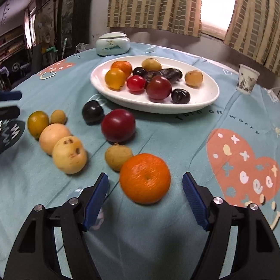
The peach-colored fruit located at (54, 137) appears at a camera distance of 5 in.
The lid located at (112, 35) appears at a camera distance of 15 in.
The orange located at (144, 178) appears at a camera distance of 4 in.
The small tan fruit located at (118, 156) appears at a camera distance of 5 in.
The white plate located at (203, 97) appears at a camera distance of 9 in.
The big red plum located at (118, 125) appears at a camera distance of 5 in.
